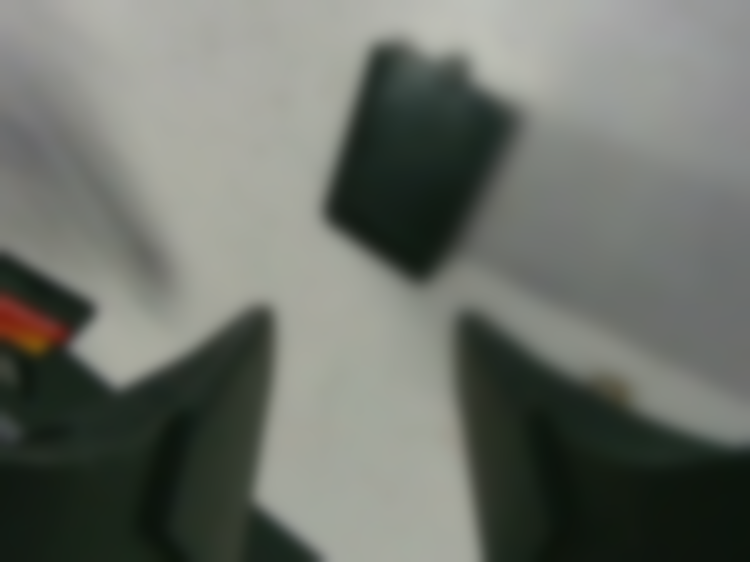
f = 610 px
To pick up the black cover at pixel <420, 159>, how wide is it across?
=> 1.6 inches.
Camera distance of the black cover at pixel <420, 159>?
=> 6.3 inches.
